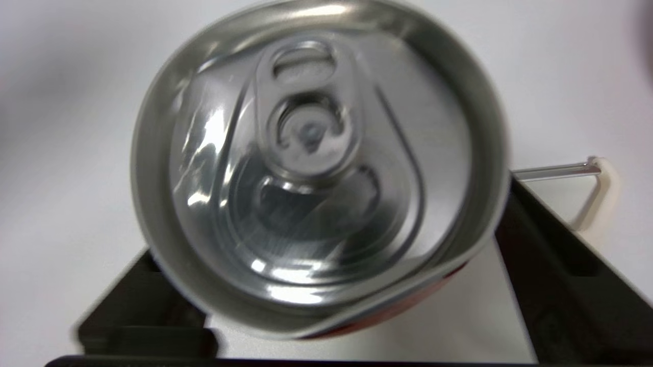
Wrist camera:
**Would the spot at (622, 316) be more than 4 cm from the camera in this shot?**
yes

